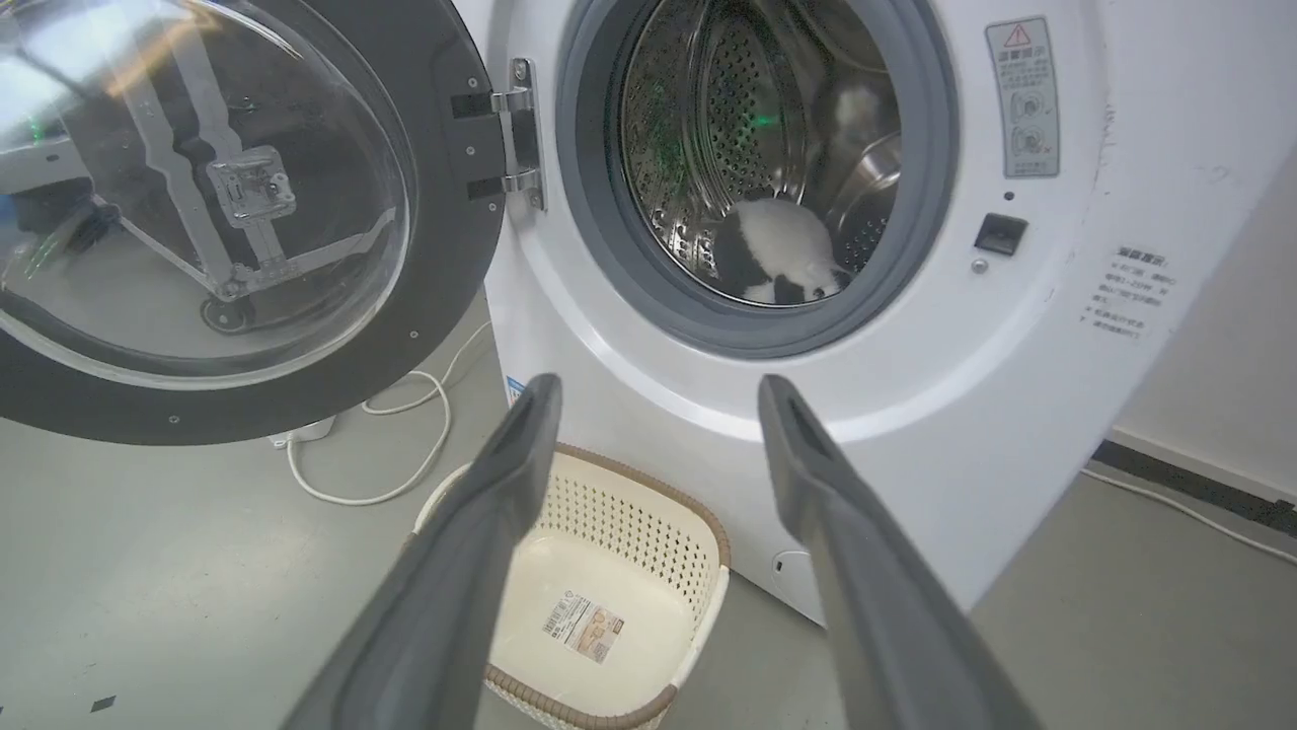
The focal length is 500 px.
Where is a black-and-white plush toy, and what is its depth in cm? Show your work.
Location: (772, 246)
Edge pixels: (712, 250), (831, 250)
Size in the image = 831 - 712 = 119 px
True size ≈ 14.8 cm
Distance = focal length * true size / size in the image = 500 * 14.8 / 119 = 62.2 cm
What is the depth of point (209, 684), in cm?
51.3
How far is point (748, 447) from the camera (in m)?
0.480
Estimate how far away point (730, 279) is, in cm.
64.1
